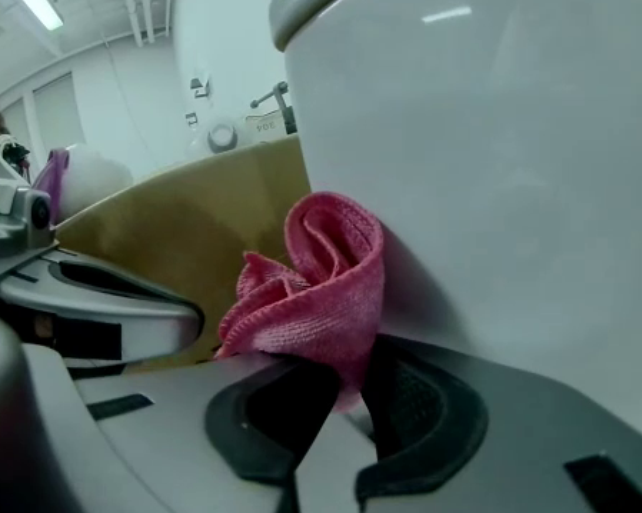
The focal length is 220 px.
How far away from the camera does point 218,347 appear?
0.251m

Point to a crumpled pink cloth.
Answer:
(315,282)

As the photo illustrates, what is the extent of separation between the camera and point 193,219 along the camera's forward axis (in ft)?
0.603

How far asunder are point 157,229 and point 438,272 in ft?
0.695

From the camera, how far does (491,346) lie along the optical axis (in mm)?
63

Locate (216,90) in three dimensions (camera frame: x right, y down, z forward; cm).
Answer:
(-59.1, -85.2, 91.5)

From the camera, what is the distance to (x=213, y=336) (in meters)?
0.244

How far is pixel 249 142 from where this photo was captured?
0.904 feet

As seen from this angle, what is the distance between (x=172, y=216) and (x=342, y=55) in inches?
7.29

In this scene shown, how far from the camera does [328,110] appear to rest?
7.1 cm

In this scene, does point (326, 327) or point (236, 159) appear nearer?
point (326, 327)

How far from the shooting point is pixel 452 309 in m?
0.083

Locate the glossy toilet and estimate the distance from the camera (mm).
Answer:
[542, 153], 25 mm

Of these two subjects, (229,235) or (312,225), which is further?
(229,235)

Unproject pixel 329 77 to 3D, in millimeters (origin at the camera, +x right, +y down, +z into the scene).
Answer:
(1, -62, 61)

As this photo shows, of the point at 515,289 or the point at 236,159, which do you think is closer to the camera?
the point at 515,289

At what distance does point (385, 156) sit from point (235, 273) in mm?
210

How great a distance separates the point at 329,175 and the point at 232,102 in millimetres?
1018

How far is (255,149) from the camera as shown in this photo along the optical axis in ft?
0.614
